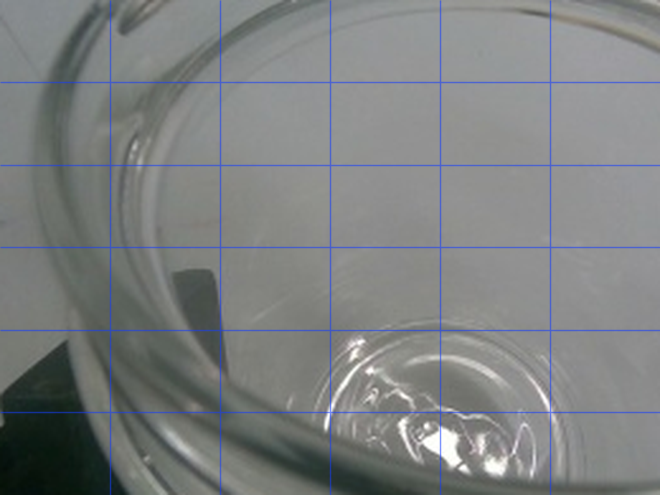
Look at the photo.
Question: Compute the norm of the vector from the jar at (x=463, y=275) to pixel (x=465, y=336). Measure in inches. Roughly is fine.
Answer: roughly 1 inch

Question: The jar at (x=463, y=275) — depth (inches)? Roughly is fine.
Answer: 8 inches.

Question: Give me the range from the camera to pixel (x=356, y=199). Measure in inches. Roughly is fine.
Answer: That's 9 inches.

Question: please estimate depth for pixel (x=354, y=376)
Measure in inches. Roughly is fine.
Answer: Roughly 7 inches from the viewpoint.

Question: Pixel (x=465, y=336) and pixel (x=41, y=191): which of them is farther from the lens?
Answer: Pixel (x=41, y=191).

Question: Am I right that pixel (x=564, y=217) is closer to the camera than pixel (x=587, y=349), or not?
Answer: No

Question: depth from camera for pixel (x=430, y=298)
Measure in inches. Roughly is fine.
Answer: It's 8 inches away.

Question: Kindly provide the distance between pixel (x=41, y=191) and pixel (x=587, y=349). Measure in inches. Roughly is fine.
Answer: It comes to 9 inches.

